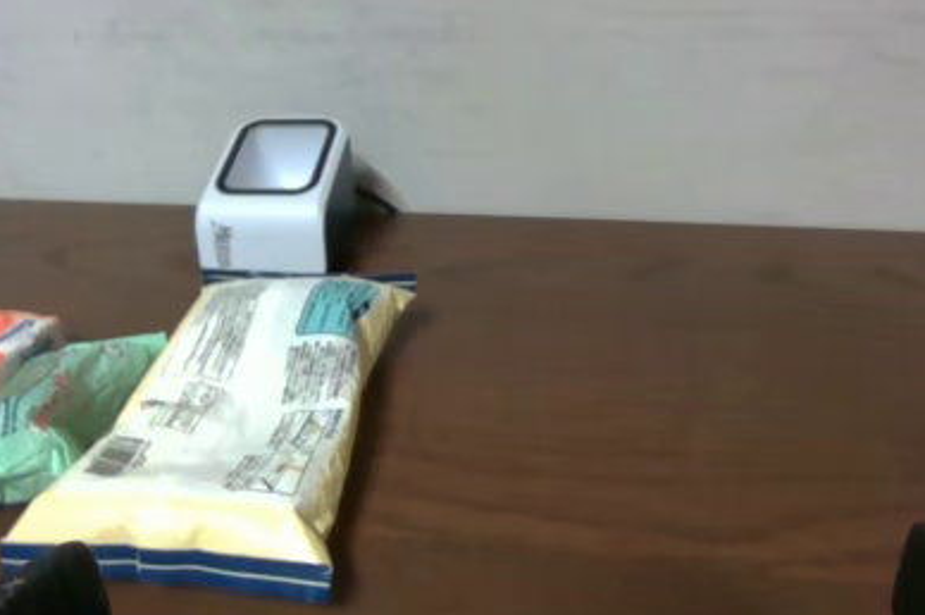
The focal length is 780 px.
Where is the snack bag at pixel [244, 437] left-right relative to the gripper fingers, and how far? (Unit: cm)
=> left: 10.7 centimetres
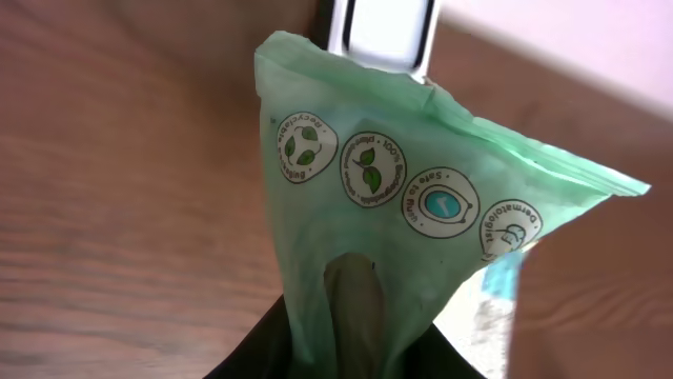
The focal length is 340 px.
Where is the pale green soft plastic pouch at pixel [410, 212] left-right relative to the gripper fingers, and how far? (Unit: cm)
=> right: 1.8 centimetres
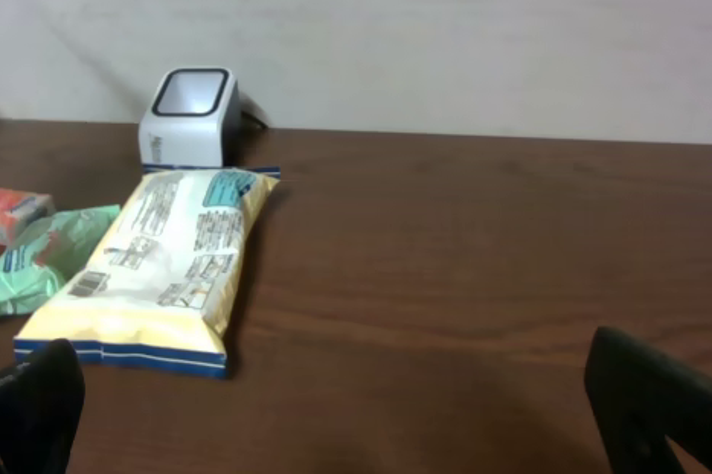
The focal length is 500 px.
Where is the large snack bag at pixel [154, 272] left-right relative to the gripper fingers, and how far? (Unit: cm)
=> left: 11.7 centimetres
